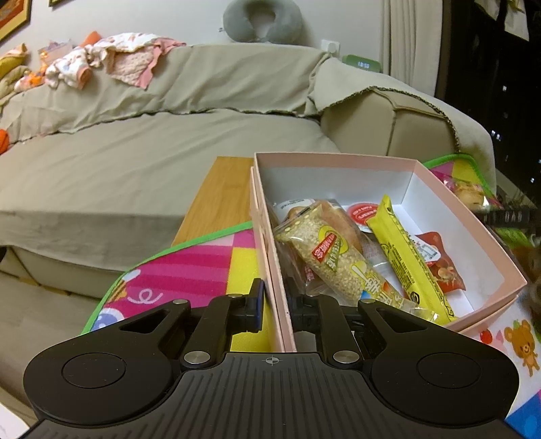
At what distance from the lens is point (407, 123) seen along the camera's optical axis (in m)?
0.346

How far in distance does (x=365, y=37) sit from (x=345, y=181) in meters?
1.083

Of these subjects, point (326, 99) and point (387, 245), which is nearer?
point (387, 245)

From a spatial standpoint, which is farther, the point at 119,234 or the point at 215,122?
the point at 215,122

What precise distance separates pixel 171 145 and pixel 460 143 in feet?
2.066

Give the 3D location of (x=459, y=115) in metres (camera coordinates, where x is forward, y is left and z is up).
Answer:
(0.356, -0.366, 0.209)

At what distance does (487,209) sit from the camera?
26.9 cm

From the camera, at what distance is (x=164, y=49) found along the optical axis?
2.386 feet

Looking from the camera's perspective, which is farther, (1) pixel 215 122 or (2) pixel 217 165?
(1) pixel 215 122

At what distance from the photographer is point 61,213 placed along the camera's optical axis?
1.353 ft

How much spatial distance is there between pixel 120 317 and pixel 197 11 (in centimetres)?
117.7

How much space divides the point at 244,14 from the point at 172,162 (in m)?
0.763

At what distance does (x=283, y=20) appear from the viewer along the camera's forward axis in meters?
0.770

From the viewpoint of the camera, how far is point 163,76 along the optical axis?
784 mm

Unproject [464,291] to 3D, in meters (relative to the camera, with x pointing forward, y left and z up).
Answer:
(0.174, -0.176, -0.063)

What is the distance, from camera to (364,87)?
1.428ft

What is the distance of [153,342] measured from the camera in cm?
6.1
